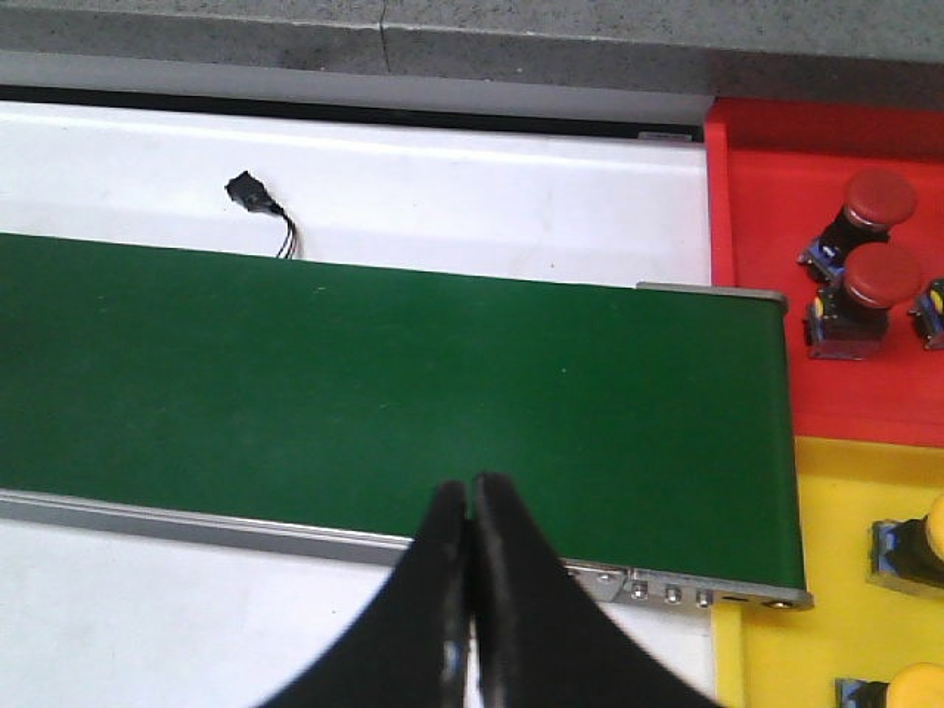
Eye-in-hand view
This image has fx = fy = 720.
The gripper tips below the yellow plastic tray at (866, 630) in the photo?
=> no
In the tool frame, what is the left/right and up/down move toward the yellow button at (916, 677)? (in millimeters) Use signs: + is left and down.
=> (-175, 156)
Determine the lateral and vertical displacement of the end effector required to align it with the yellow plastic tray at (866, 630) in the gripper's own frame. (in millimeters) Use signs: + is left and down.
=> (-194, 191)
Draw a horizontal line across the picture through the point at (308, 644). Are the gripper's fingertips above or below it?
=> above
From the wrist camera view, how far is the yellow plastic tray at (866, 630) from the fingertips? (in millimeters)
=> 329
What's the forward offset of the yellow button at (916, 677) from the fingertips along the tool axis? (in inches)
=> 4.8
